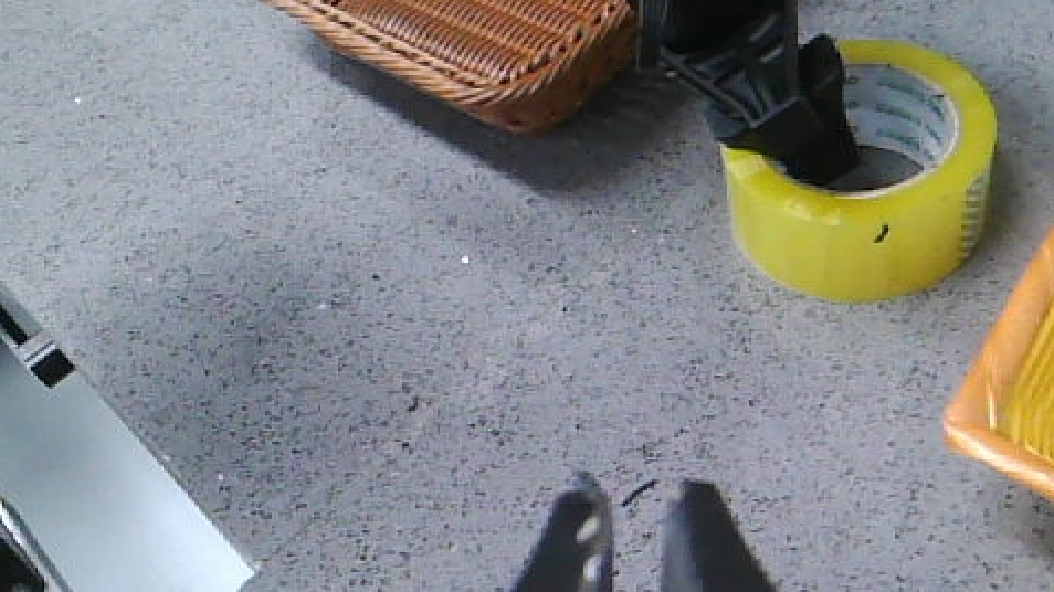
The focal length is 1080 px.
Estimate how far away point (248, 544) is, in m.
0.428
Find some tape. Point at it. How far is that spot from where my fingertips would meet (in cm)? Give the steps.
Where the fingertips would meet: at (622, 566), depth ~ 11.7 cm
Tape: at (884, 241), depth ~ 42.6 cm
Ahead = object depth - fingertip depth = 42.6 - 11.7 = 30.9 cm
Right of the fingertips ~ 10.5 cm
Down from the fingertips ~ -4.4 cm
Total distance = sqrt(ahead**2 + right**2 + down**2) = sqrt(30.9**2 + 10.5**2 + (-4.4)**2) = 32.9 cm
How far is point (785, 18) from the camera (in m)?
0.398
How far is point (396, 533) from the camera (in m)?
0.420
